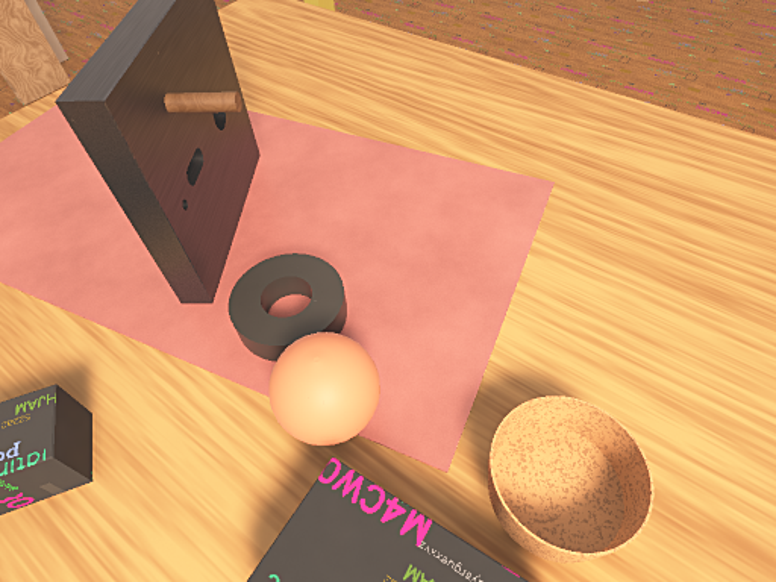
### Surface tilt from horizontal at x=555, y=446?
0°

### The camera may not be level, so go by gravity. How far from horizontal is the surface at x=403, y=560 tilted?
0°

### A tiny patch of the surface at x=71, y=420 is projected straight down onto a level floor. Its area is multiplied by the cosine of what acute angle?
90°

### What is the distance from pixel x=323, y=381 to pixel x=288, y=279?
10.7 cm

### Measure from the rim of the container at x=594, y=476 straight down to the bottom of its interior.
2.8 cm

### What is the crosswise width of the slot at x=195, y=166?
1.2 cm

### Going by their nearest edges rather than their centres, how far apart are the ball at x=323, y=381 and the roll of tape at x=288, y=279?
1.2 cm

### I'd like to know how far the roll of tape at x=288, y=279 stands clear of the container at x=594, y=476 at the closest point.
11.2 cm

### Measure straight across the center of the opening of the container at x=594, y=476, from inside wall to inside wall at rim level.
6.8 cm

